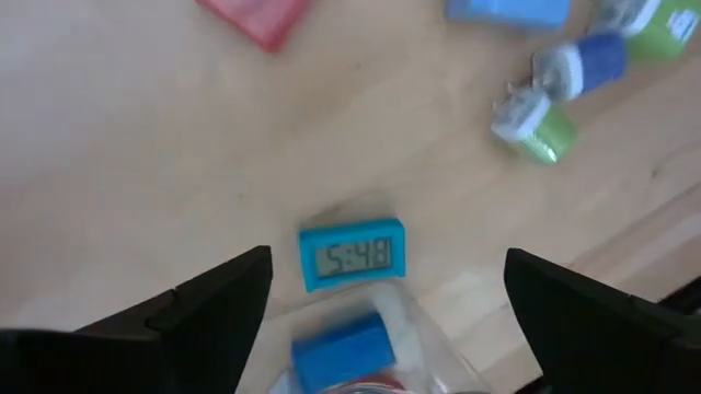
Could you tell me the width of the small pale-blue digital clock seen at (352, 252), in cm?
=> Something like 3.5 cm.
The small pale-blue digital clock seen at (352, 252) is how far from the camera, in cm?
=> 21.2 cm, roughly.
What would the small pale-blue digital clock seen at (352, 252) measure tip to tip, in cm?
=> Estimated 6.2 cm.
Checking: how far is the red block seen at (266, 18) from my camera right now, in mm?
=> 155 mm from the camera.
